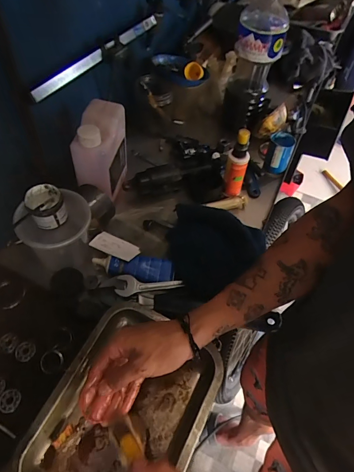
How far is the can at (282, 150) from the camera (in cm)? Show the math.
Edges: (285, 131), (274, 174)
Real size ~ 10.1 cm
Size in the image = sqrt((285 - 274)**2 + (174 - 131)**2) = 44 px
Focal length ~ 320 px
Depth = focal length * real size / size in the image = 320 * 10.1 / 44 = 73.5 cm
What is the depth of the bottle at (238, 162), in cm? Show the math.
Edges: (246, 128), (227, 196)
Real size ~ 14.2 cm
Size in the image = sqrt((246 - 227)**2 + (196 - 128)**2) = 71 px
Depth = focal length * real size / size in the image = 320 * 14.2 / 71 = 64.0 cm
